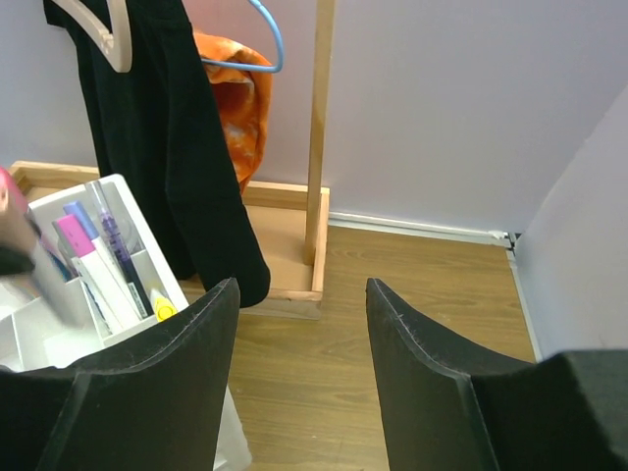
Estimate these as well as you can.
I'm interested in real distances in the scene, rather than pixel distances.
Prompt: How far is the spot at (178,26) from the spot at (467,255)? A rough figure will do. Write numbers in words.
Response: twenty-three inches

Prompt: As seen in the photo, which lies farther from the camera: the spot at (467,255) or the spot at (517,69)?
Response: the spot at (467,255)

Prompt: depth from camera for the spot at (178,26)
A rough figure will do. Write numbers in words.
Response: ten inches

Prompt: How distant is the spot at (48,17) from the spot at (26,177)? A rough figure will do. Write numbers in words.
Response: twelve inches

Prompt: Say the depth of the spot at (410,343). A rough figure will do. Write numbers in words.
Response: three inches

Prompt: Work out whether the spot at (365,304) or the spot at (26,177) is the more distant one.
Response: the spot at (26,177)

Prompt: Estimate the true distance between the spot at (410,343) and the spot at (365,304). A rough figure will do. Write numbers in words.
Response: twenty inches

Prompt: From the camera, how far is the spot at (48,17)? A rough figure will do. Write numbers in words.
Response: twenty inches

